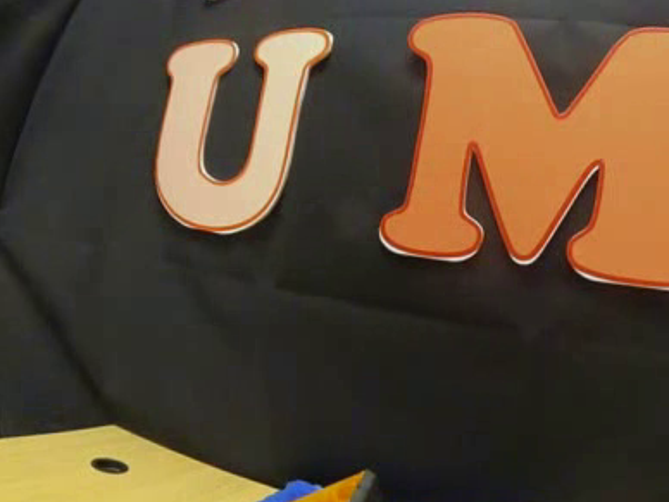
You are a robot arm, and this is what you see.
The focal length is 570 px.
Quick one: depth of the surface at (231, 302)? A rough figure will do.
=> Approximately 71 cm.
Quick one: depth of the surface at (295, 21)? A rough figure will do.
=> Approximately 73 cm.
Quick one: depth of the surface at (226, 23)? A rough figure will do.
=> Approximately 80 cm.
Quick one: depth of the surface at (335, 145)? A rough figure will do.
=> Approximately 64 cm.
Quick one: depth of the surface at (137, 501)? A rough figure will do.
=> Approximately 60 cm.
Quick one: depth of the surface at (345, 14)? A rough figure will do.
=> Approximately 68 cm.
